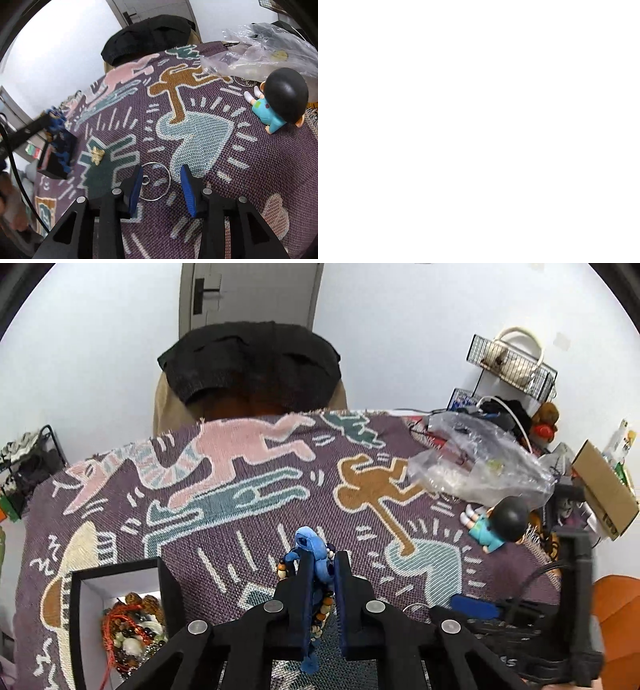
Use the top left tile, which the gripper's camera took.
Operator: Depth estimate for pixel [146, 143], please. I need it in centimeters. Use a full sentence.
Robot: From the lens, pixel [146, 143] is about 18.1 cm away.
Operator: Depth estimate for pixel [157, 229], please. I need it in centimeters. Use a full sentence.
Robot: From the lens, pixel [157, 229] is about 10.8 cm away.
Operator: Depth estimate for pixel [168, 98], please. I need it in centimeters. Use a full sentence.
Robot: From the lens, pixel [168, 98] is about 21.9 cm away.
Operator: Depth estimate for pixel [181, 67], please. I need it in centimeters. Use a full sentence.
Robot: From the lens, pixel [181, 67] is about 26.9 cm away.
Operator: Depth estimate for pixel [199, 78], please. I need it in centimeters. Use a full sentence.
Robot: From the lens, pixel [199, 78] is about 22.1 cm away.
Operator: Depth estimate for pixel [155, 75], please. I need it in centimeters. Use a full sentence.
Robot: From the lens, pixel [155, 75] is about 28.5 cm away.
